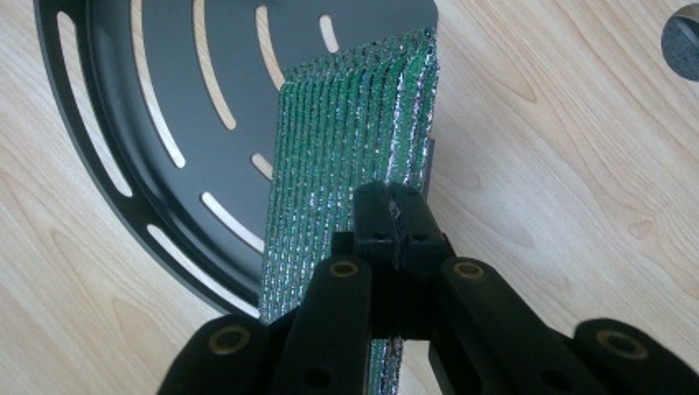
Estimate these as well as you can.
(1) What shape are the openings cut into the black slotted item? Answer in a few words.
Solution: Long, rounded slots, some curved
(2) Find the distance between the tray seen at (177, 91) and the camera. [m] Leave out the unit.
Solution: 0.225
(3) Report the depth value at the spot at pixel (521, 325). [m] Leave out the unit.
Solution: 0.057
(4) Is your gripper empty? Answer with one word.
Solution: No
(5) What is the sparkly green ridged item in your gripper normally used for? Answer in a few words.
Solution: Probably scrubbing or cleaning
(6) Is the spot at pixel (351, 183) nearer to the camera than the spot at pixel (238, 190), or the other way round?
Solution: spot at pixel (351, 183)
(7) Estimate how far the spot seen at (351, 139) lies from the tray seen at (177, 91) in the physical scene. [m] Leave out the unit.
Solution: 0.150
